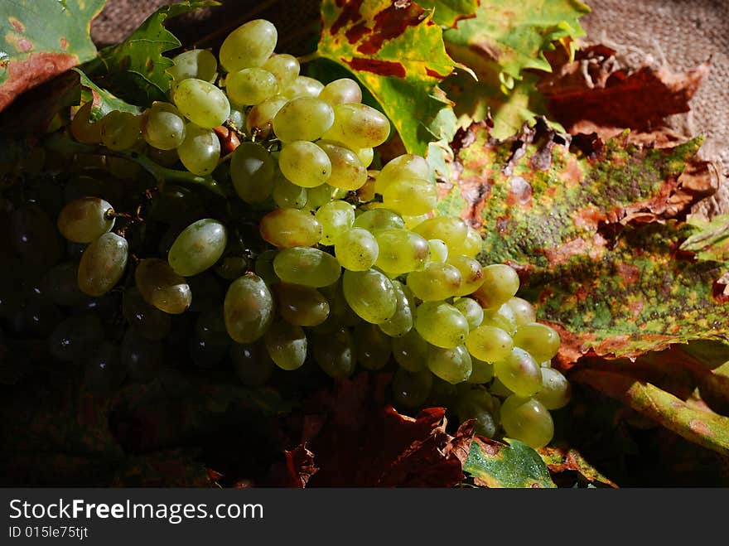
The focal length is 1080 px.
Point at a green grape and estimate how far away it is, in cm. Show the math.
Position in the image: (248, 308)
Opposite edges: (245, 342), (251, 273)
Apparent span = √((251 − 245)² + (342 − 273)²) = 69 px
True span ≈ 2.1 cm
Distance = focal length × true span ÷ apparent span = 1080 × 2.1 ÷ 69 = 32.9 cm
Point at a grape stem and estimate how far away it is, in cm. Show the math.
Position in the image: (135, 157)
Opposite edges: (47, 137), (224, 192)
Apparent span = √((224 − 47)² + (192 − 137)²) = 185 px
True span ≈ 5.7 cm
Distance = focal length × true span ÷ apparent span = 1080 × 5.7 ÷ 185 = 33.3 cm
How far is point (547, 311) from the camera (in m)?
0.399
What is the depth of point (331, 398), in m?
0.346
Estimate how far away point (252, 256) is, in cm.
33.3
